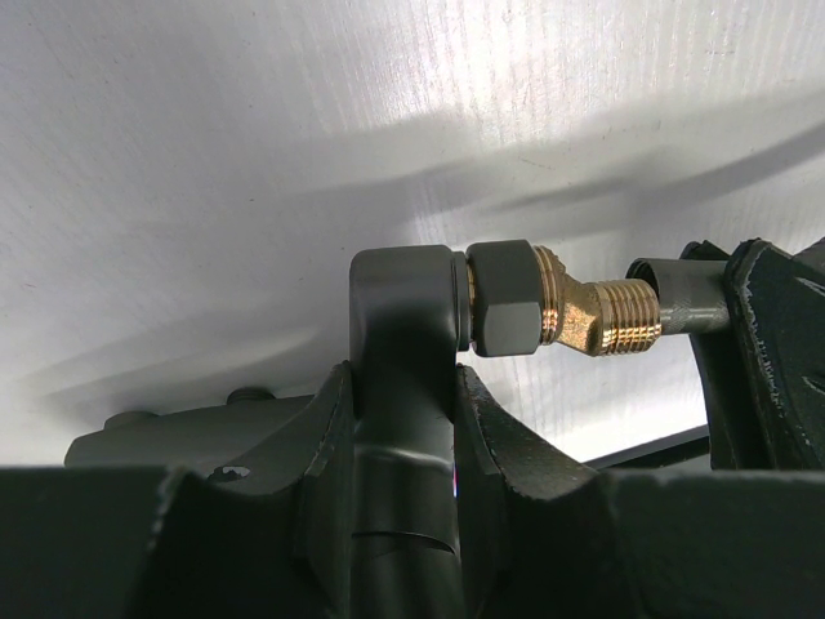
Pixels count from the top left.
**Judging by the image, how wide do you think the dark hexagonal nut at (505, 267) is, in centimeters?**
1.6

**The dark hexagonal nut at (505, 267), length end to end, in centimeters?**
2.8

